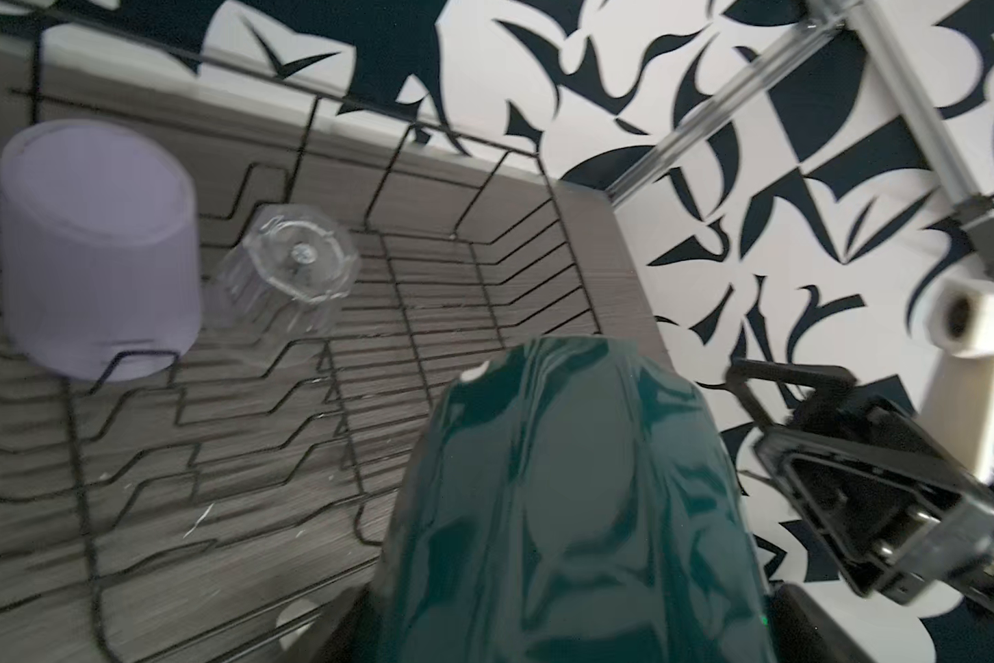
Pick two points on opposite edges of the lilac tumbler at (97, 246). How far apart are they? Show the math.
Real span: about 13.0 cm
Opposite edges: (89, 121), (107, 379)
Span in the image = sqrt((107 - 89)^2 + (379 - 121)^2) = 259 px
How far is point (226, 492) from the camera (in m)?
0.315
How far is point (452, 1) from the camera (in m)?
0.455
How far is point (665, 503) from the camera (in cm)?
7.6
